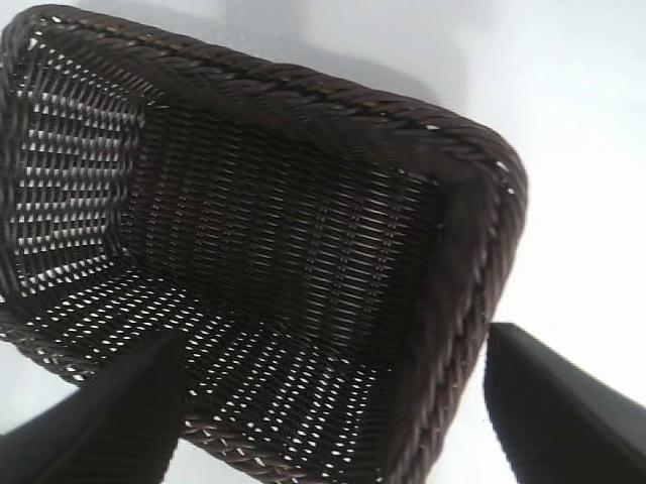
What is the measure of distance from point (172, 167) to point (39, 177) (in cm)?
8.1

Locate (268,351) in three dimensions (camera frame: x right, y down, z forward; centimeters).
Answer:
(-3.6, 7.7, 32.8)

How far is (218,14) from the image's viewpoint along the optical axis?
0.361 metres

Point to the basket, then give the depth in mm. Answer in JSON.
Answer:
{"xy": [284, 202], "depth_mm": 342}

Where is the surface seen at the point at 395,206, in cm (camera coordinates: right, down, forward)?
(4.3, -1.5, 32.3)

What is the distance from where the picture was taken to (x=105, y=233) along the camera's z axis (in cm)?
37.0

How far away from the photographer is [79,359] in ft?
0.944

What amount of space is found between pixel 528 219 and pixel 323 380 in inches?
6.20

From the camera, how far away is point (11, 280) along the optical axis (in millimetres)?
313

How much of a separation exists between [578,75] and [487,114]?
5.5cm

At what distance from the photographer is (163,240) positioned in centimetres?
36.9

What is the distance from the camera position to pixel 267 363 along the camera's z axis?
1.042 ft

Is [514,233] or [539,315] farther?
[539,315]

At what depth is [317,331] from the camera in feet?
1.115

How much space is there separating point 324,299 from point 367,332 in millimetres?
35

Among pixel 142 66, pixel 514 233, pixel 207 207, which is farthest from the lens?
pixel 207 207

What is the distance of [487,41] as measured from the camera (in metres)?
0.319
